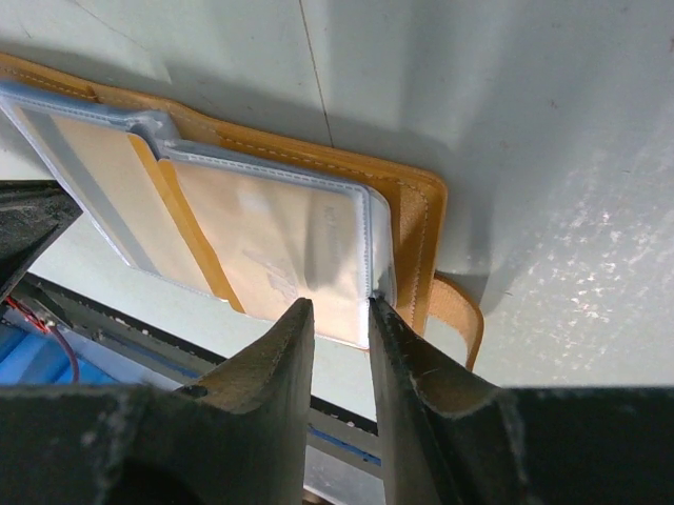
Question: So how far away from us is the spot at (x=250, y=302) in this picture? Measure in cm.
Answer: 17.9

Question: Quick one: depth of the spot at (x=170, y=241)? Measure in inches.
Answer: 6.6

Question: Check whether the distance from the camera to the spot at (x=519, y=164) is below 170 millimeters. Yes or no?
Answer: yes

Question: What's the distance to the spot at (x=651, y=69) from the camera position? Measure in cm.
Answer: 6.6

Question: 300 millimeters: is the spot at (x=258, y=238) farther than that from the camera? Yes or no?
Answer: no

